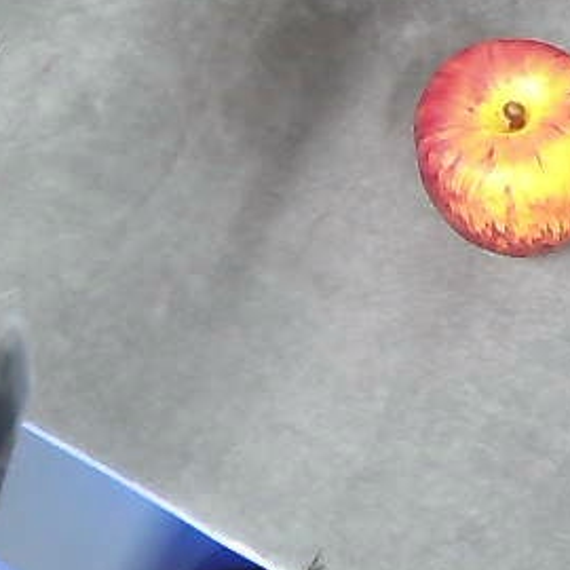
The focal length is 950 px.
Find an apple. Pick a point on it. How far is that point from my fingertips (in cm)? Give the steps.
Where the fingertips would meet: at (362, 353), depth ≈ 13.4 cm
Apple: at (511, 129), depth ≈ 31.9 cm
Forward = object depth - fingertip depth = 31.9 - 13.4 = 18.5 cm
Right of the fingertips ≈ 5.0 cm
Down from the fingertips ≈ -3.9 cm
Straight-line distance = sqrt(forward^2 + right^2 + down^2) = sqrt(18.5^2 + 5.0^2 + (-3.9)^2) = 19.6 cm
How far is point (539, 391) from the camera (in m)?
0.337
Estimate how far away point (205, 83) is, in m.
0.443
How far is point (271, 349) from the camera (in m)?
0.374
